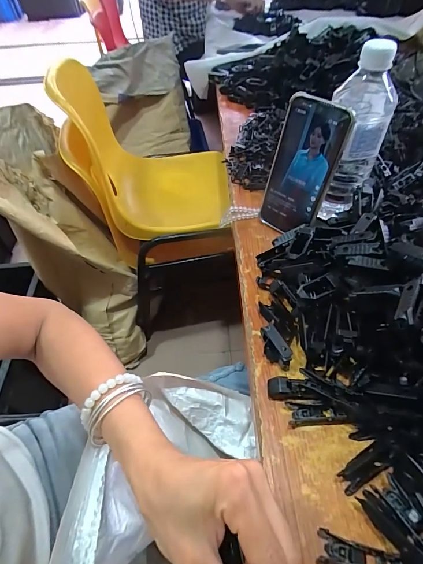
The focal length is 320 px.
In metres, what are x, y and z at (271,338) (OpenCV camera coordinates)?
(0.064, 0.060, 0.340)

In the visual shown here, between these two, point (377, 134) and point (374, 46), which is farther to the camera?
point (377, 134)

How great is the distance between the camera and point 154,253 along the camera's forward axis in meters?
0.78

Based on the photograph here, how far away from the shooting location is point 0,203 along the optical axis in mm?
611

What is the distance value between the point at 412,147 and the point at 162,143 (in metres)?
0.81

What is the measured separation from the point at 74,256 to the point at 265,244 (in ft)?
1.52

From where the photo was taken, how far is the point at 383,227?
33.8 centimetres

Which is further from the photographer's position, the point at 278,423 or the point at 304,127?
the point at 304,127

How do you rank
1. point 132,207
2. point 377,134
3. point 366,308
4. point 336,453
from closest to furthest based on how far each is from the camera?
point 336,453 → point 366,308 → point 377,134 → point 132,207

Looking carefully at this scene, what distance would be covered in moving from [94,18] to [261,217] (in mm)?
1252

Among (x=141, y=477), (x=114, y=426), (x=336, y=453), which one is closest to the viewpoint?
(x=141, y=477)

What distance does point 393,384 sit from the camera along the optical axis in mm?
291

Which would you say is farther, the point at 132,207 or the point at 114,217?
the point at 132,207

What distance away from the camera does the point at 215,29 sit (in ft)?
3.12

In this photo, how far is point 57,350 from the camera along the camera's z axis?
0.29 m

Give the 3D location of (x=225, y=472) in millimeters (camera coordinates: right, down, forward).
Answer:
(8, 111, 186)

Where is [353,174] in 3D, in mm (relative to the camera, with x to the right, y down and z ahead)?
(182, -138, 412)

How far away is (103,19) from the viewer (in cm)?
121.6

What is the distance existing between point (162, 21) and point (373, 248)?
1.28 metres

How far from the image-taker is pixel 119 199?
78.5 cm

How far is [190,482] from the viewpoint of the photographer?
19.1 cm

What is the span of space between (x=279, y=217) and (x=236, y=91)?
44.0 centimetres

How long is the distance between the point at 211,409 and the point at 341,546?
17.5cm
